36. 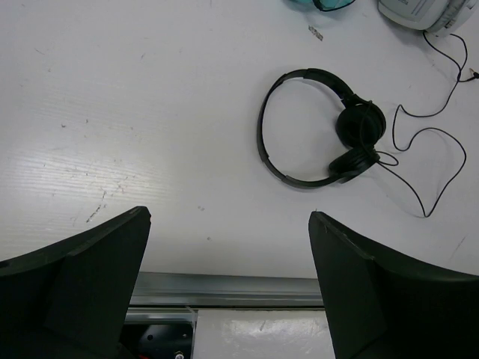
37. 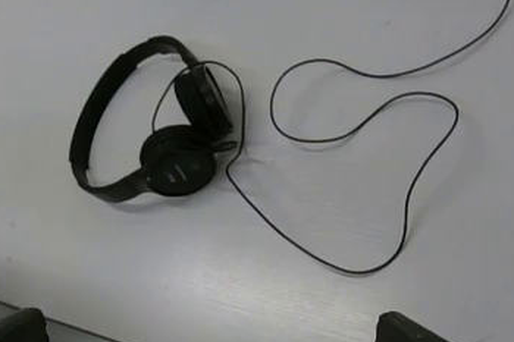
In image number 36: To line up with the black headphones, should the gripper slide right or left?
right
